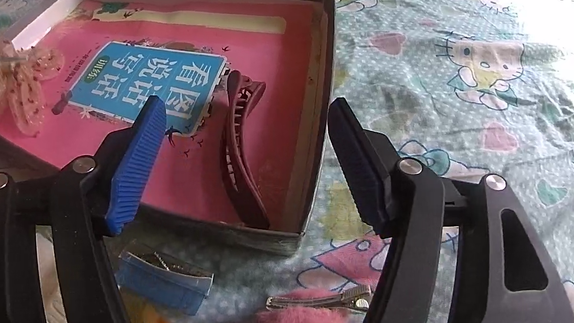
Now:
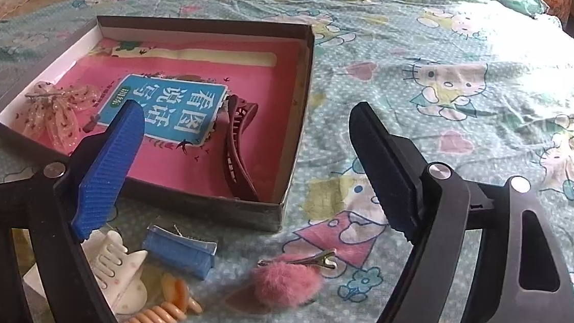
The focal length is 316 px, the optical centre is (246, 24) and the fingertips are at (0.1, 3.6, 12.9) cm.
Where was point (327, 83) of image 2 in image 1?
[349, 57]
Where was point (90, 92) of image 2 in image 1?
[55, 57]
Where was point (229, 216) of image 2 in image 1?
[228, 240]
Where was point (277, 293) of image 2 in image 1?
out of view
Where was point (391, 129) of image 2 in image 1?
[430, 119]
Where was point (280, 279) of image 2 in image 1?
out of view
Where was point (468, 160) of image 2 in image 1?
[516, 161]
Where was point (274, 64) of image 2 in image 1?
[283, 31]
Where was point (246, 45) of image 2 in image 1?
[249, 7]
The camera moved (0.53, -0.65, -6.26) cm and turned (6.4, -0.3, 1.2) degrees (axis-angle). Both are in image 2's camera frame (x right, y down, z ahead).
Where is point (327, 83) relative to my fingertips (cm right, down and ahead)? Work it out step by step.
Match in image 1: (349, 57)
Lens distortion: small
Without the rotation = (349, 57) rotated by (-6.4, 0.3, -1.2) degrees = (354, 91)
Parallax in x = 354 − 327 = 27 px
Pixels from centre = 354 − 246 = 108 px
Depth = (focal length × move right − pixels from centre × move ahead) / parallax = (316 × 0.53 − 108 × (-6.26)) / 27 = (167.48 − (-676.08)) / 27 = 843.56 / 27 = 31.2 cm
Right of the camera ≈ 8.3 cm
Down from the camera ≈ 6.1 cm
Offset = (right, down, depth) − fingertips = (8.3, 6.1, 31.2) − (0.1, 3.6, 12.9) = (8.2, 2.5, 18.3) cm
Between the fingers? no
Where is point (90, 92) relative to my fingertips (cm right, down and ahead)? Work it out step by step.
Match in image 1: (55, 57)
Lens distortion: too large to triangulate
Depth ≈ 30.5 cm
Right of the camera ≈ -16.8 cm
Down from the camera ≈ 7.4 cm
Offset = (right, down, depth) − fingertips = (-16.8, 7.4, 30.5) − (0.1, 3.6, 12.9) = (-16.9, 3.8, 17.6) cm
Between the fingers? no
